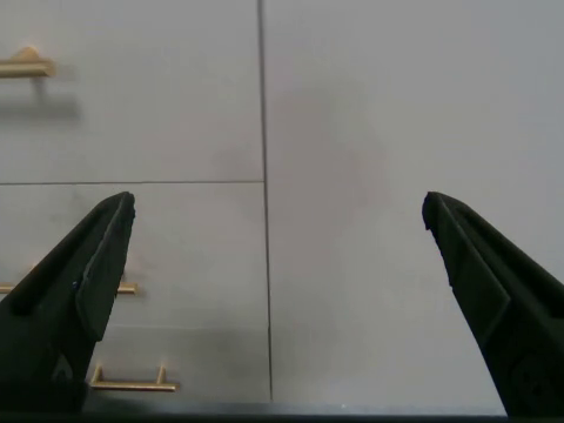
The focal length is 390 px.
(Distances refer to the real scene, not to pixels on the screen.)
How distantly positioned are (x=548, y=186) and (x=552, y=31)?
0.147 meters

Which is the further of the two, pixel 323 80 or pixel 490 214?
pixel 490 214

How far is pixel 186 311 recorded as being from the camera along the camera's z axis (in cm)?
48.2

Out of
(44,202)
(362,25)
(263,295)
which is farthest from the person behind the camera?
(263,295)

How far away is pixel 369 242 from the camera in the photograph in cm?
39.6

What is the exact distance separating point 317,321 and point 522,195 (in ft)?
0.870

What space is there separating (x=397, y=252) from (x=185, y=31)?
0.955 ft

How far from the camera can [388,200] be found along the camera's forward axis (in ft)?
1.194

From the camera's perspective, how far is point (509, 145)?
0.335 meters

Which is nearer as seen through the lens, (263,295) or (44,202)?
(44,202)

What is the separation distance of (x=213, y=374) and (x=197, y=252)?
12.06 inches

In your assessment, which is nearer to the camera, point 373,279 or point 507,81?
point 507,81

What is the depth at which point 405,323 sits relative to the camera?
1.638 feet

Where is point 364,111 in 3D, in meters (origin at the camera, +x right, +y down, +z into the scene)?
(0.063, -0.079, 0.304)

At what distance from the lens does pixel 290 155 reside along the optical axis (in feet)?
1.076

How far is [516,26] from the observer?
0.877ft

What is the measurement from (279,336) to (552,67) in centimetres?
41.0

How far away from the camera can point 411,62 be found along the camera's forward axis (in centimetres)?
27.9

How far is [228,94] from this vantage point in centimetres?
28.5

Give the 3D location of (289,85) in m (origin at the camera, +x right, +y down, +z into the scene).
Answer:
(0.004, -0.093, 0.283)

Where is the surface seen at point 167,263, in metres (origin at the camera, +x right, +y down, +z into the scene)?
(-0.127, 0.057, 0.411)

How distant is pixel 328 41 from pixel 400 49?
51mm

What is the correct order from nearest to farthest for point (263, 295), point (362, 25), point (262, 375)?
point (362, 25) → point (263, 295) → point (262, 375)
